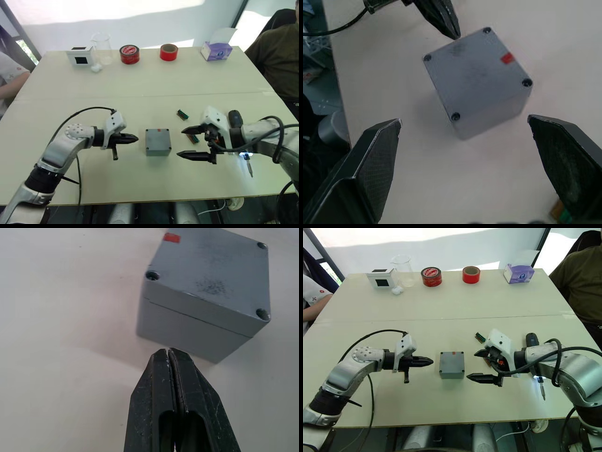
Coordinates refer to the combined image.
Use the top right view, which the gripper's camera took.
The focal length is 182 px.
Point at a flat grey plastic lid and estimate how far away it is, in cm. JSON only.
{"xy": [473, 72], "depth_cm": 15.4}
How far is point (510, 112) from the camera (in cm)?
17.4
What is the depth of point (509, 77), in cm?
14.6
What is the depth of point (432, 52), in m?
0.17
